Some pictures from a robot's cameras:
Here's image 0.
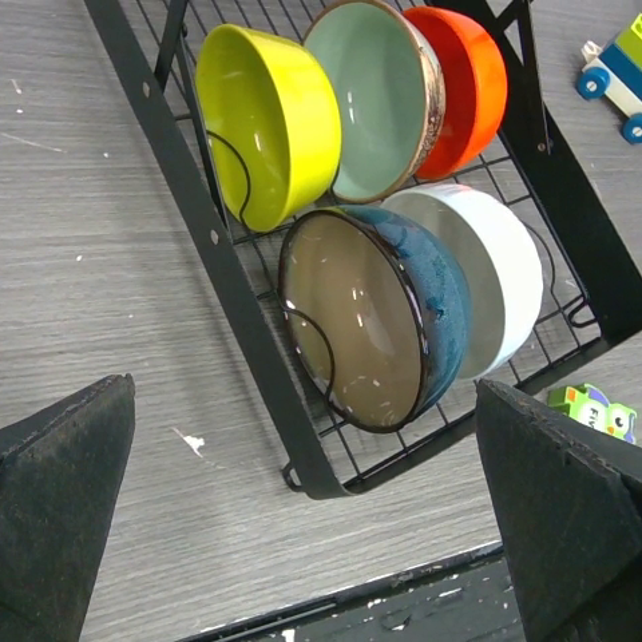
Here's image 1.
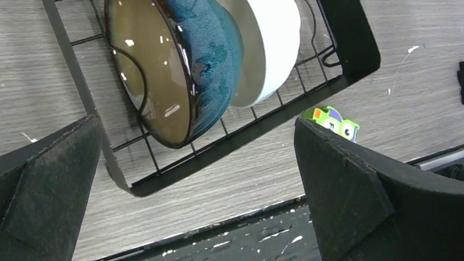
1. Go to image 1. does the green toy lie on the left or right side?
right
